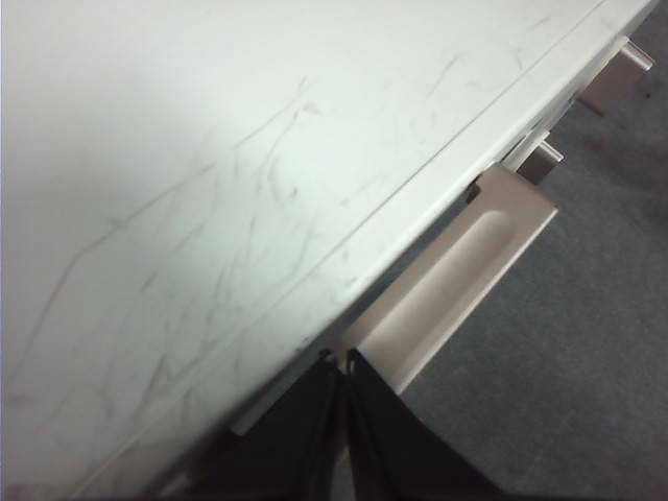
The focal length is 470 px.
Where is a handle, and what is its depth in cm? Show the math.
Position in the image: (450, 283)
Edge pixels: (418, 256), (476, 306)
Size in pixels = √((476 - 418)² + (306 - 256)²) = 77 px
True size ≈ 2.3 cm
Depth = focal length × true size / size in pixels = 470 × 2.3 / 77 = 14.0 cm
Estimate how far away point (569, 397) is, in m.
0.327
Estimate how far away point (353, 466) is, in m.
0.106
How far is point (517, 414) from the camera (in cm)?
31.8
